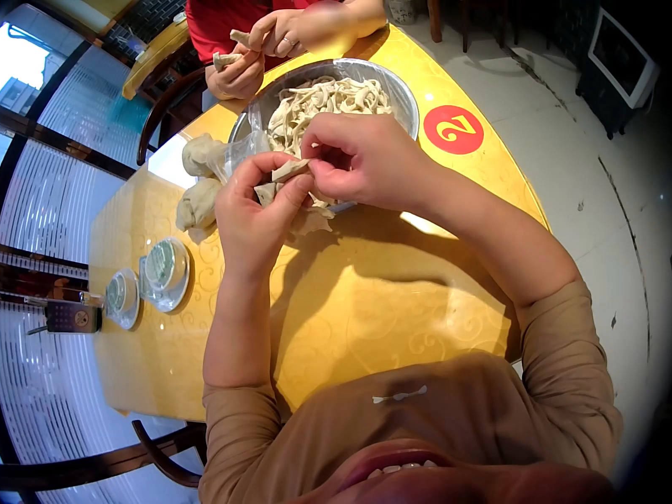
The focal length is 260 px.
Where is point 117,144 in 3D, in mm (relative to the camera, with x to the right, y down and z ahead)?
(-1459, -753, 1158)

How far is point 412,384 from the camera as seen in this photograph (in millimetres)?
242

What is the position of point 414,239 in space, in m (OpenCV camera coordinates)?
(0.104, -0.017, 0.330)

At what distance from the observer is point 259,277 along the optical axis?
8.87 inches

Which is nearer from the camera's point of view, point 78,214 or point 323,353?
point 323,353

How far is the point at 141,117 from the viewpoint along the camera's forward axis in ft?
4.642

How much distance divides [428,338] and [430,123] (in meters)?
0.316

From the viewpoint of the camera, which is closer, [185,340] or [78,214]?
[185,340]

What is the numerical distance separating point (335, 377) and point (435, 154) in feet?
1.149

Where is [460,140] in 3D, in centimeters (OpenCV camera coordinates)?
(19.2, -16.8, 33.2)

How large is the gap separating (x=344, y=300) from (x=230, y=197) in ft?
0.689

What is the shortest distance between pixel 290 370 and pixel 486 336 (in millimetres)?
276

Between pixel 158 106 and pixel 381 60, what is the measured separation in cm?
79.6

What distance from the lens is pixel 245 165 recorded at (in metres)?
0.194

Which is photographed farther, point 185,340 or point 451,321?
point 185,340

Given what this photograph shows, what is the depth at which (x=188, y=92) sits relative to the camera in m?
1.117

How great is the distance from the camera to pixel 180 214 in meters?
0.390

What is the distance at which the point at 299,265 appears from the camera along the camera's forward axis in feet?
1.211

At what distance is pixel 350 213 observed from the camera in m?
0.357

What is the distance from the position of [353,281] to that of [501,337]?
8.64 inches

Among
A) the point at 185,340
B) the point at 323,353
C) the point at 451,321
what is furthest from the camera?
the point at 185,340

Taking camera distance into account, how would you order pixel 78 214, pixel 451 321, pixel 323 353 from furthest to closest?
pixel 78 214, pixel 323 353, pixel 451 321

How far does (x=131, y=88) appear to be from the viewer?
964mm
